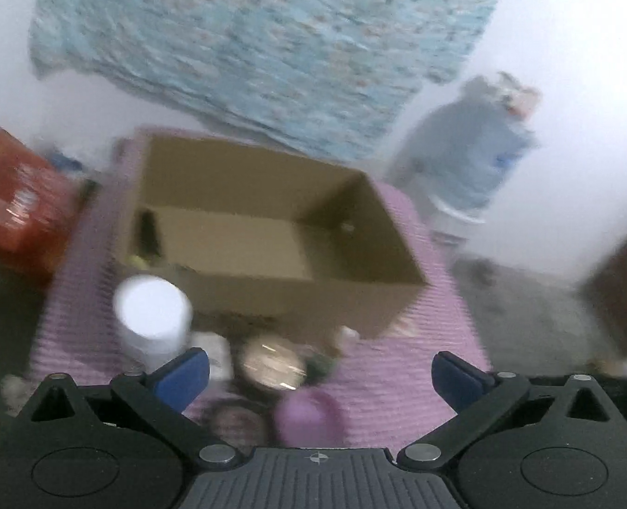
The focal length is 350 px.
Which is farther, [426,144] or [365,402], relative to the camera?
[426,144]

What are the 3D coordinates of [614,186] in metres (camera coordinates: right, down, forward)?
(1.920, -0.467, 1.571)

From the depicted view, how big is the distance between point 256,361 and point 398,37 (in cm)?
104.7

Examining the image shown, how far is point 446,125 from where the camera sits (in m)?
1.182

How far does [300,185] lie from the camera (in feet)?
1.566

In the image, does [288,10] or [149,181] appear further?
[288,10]

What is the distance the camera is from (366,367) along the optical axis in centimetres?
38.7

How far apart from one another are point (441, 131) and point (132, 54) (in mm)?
1098

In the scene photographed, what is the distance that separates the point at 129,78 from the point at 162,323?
0.979 meters

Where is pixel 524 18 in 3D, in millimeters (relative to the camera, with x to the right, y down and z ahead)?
(764, -884, 875)

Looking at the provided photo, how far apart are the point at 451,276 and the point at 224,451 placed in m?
1.621

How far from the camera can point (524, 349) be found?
54.58 inches

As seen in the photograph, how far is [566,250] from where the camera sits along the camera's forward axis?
192.1cm

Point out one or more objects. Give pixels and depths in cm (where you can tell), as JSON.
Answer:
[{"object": "red bag", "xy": [18, 207]}, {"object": "white-capped bottle", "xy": [152, 311], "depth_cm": 21.6}, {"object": "pink striped cloth", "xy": [417, 383], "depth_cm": 39.7}, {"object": "floral blue cloth", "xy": [250, 49], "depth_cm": 88.0}, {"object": "open cardboard box", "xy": [300, 300], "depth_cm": 30.7}, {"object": "round shiny tin", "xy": [272, 364], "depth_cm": 29.8}]

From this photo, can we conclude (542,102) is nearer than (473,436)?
No

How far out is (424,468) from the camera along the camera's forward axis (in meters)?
0.057

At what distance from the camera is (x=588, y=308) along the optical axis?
2152mm

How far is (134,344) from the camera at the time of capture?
0.674 ft
